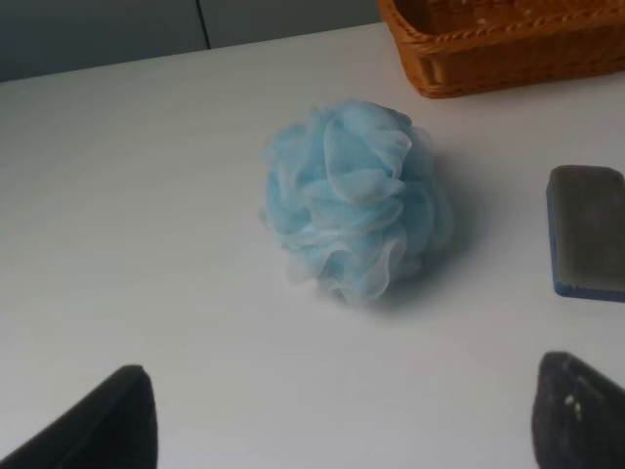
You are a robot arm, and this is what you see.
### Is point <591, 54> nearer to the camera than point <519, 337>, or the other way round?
point <519, 337>

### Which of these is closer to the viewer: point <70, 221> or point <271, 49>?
point <70, 221>

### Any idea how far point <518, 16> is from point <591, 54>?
12.8 centimeters

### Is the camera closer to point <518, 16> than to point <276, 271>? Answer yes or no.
no

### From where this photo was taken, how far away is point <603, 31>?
53.0 centimeters

